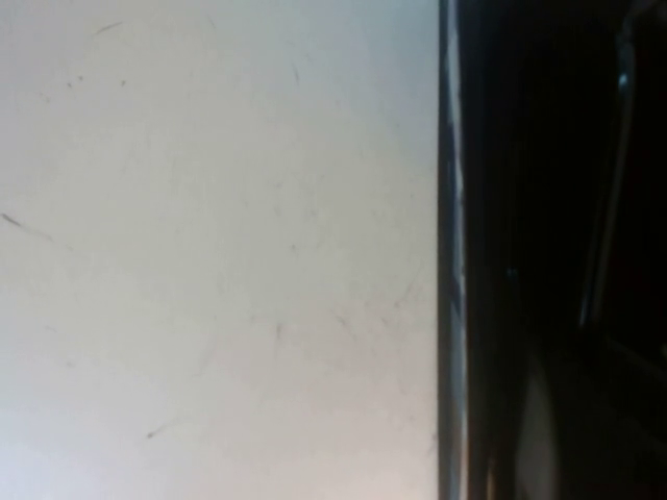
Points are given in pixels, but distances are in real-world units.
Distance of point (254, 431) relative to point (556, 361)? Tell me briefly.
As the crow flies, point (556, 361) to point (254, 431) is 8.0 cm.

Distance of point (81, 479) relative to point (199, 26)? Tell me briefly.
As the crow flies, point (199, 26) to point (81, 479) is 12.2 cm.

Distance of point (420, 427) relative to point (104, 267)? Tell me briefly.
As the crow flies, point (104, 267) to point (420, 427) is 9.0 cm.

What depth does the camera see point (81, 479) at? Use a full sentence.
From the viewpoint of this photo, point (81, 479) is 17.2 cm away.

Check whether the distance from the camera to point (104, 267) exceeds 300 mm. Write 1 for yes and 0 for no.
0

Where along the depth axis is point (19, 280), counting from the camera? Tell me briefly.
Measured from the camera, point (19, 280) is 16.7 cm away.

